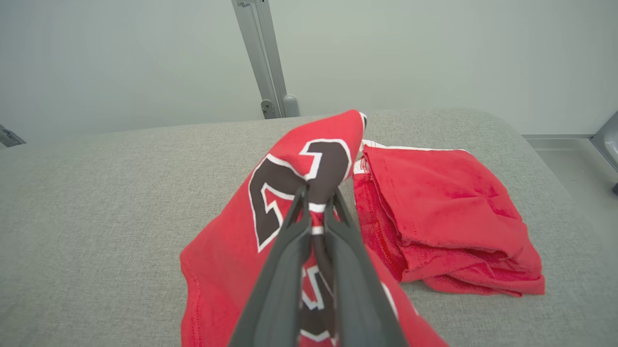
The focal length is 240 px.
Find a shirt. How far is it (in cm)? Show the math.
Position in the image: (448, 193)
Opposite edges: (357, 212), (527, 228)
Span in pixels = sqrt((527 - 357)^2 + (228 - 212)^2) = 171 px
Real span ≈ 15.0 cm
Depth = focal length * real span / span in pixels = 240 * 15.0 / 171 = 21.1 cm
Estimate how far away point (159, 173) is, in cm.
33.4
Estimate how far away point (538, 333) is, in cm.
18.2
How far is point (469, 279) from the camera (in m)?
0.188
